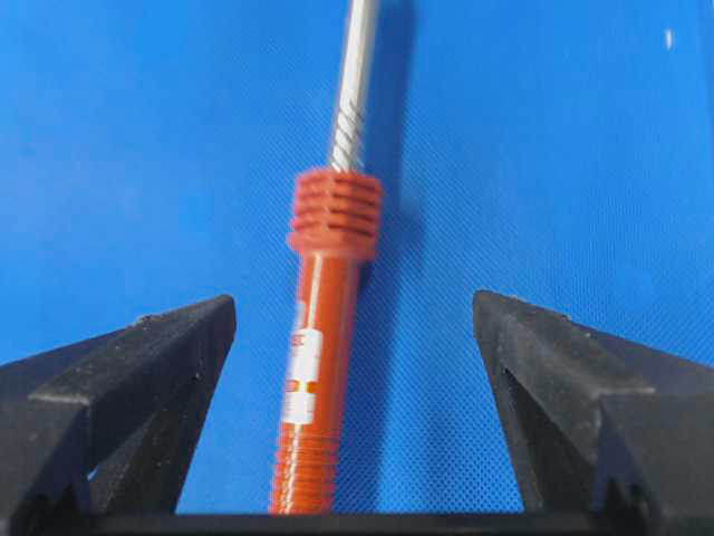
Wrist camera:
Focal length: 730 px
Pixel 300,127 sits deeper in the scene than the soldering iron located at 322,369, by 0.041 m.
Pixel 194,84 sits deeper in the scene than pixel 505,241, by 0.030 m.
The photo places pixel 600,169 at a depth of 0.193 m.
